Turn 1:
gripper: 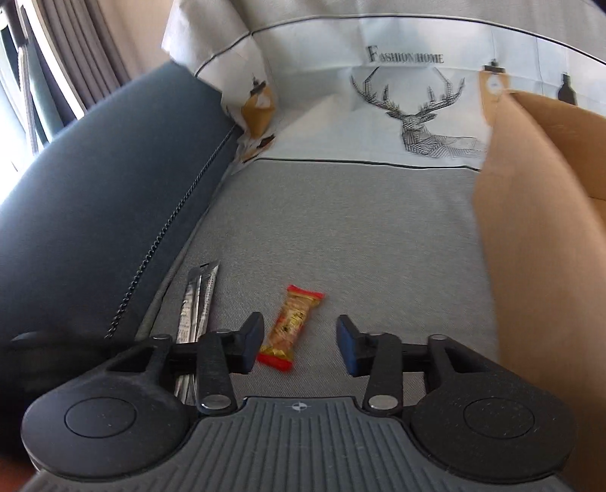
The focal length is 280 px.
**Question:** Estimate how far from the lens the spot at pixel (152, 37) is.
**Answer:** 53.1 cm

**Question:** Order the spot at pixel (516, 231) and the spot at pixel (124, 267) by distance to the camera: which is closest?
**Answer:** The spot at pixel (516, 231)

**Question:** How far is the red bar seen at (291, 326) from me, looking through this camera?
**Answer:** 20.5 cm

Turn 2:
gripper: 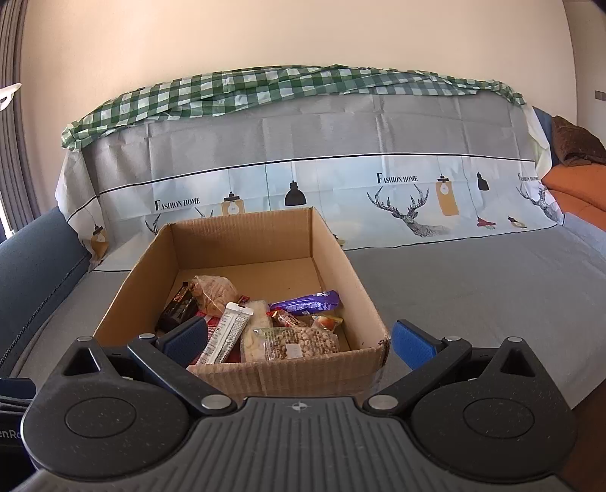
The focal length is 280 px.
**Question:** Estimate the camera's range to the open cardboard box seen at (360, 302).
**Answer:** 28.5 cm

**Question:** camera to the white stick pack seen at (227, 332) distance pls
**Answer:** 33.5 cm

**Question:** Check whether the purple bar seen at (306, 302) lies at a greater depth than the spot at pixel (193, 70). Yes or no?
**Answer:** No

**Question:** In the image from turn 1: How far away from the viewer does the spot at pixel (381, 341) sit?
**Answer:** 9.0 cm

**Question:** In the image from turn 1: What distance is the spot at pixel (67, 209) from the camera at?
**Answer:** 16.5 cm

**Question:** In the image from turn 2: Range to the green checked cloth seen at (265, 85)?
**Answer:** 66.8 cm

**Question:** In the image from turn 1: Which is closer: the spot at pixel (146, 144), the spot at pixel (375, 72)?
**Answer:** The spot at pixel (146, 144)

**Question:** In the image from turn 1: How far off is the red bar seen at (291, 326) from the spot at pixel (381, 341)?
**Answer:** 12.2 cm

